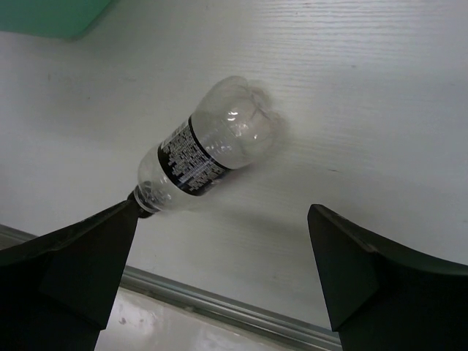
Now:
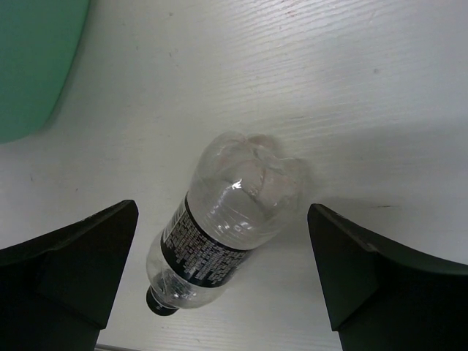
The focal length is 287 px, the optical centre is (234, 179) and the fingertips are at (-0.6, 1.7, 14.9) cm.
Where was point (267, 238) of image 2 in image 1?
[243, 163]
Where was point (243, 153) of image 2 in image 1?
[244, 93]
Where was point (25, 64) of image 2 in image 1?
out of view
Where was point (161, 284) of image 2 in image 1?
[148, 185]
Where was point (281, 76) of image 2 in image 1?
[287, 50]
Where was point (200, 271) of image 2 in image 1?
[185, 175]
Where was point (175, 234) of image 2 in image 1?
[173, 142]
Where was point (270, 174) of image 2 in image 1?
[258, 114]
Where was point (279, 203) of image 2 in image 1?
[258, 137]
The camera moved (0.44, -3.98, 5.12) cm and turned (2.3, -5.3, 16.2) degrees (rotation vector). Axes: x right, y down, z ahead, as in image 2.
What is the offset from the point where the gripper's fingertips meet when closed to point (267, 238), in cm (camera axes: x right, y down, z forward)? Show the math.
In image 1: (243, 163)
Lens distortion: small
Without the rotation = (243, 163) rotated by (-2.3, 5.3, -16.2) degrees = (266, 169)
Parallax in y = 169 - 238 = -69 px
Pixels from centre = 169 - 179 = -10 px
Depth = (focal length * move down - pixels from centre * move ahead) / parallax = (287 * (-3.98) - (-10) * 5.12) / (-69) = (-1142.26 - (-51.2)) / (-69) = -1091.06 / (-69) = 15.8 cm
Right of the camera = (x - centre x) * depth / focal length = (267 - 234) * 15.8 / 287 = 1.8 cm
Down from the camera = (y - centre y) * depth / focal length = (238 - 179) * 15.8 / 287 = 3.2 cm
Offset = (right, down, depth) - fingertips = (1.8, 3.2, 15.8) - (-0.6, 1.7, 14.9) = (2.4, 1.5, 0.9) cm
Between the fingers? maybe
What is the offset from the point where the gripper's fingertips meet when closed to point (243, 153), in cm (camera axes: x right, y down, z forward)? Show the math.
In image 1: (244, 93)
Lens distortion: small
Without the rotation = (244, 93) rotated by (-2.3, 5.3, -16.2) degrees = (247, 102)
Parallax in y = 102 - 153 = -51 px
Pixels from centre = 102 - 179 = -77 px
Depth = (focal length * move down - pixels from centre * move ahead) / parallax = (287 * (-3.98) - (-77) * 5.12) / (-51) = (-1142.26 - (-394.24)) / (-51) = -748.02 / (-51) = 14.7 cm
Right of the camera = (x - centre x) * depth / focal length = (243 - 234) * 14.7 / 287 = 0.5 cm
Down from the camera = (y - centre y) * depth / focal length = (153 - 179) * 14.7 / 287 = -1.3 cm
Offset = (right, down, depth) - fingertips = (0.5, -1.3, 14.7) - (-0.6, 1.7, 14.9) = (1.1, -3.0, -0.2) cm
Between the fingers? no
